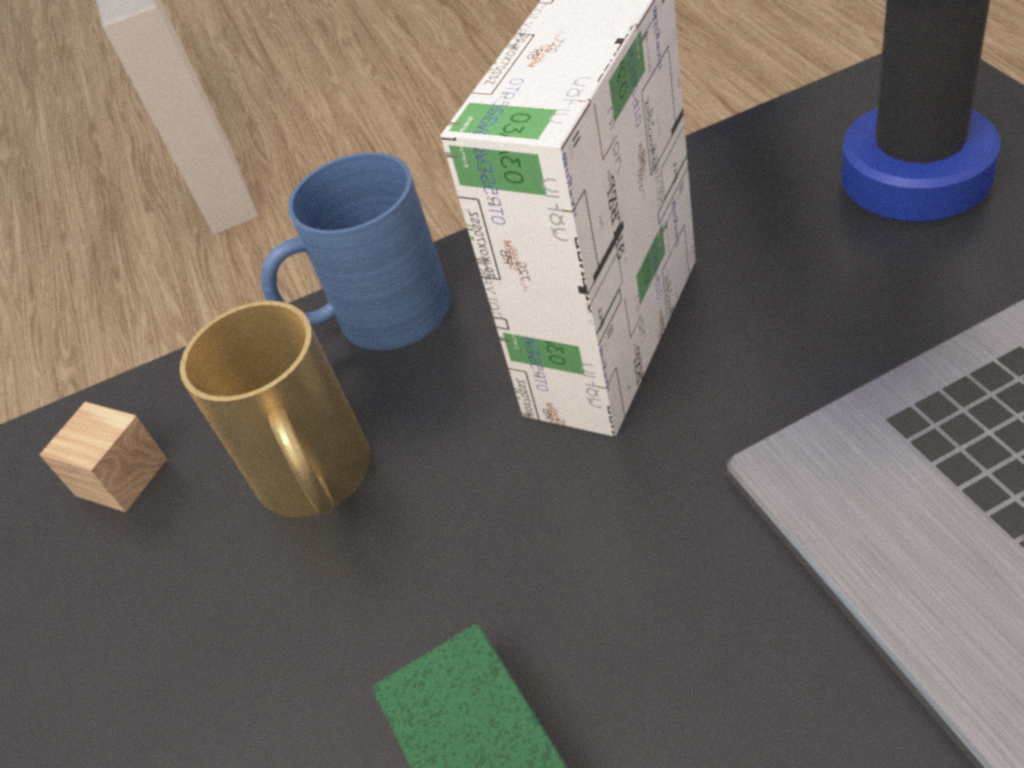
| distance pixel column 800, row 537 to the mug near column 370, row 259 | 0.305 m |
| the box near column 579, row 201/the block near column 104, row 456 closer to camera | the box |
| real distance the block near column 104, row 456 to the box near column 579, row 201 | 0.335 m |
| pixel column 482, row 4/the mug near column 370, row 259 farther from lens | pixel column 482, row 4 |
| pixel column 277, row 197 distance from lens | 2.204 m |
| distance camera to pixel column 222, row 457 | 0.648 m |
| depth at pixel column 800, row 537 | 0.514 m |
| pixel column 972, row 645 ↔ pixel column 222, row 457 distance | 0.446 m |
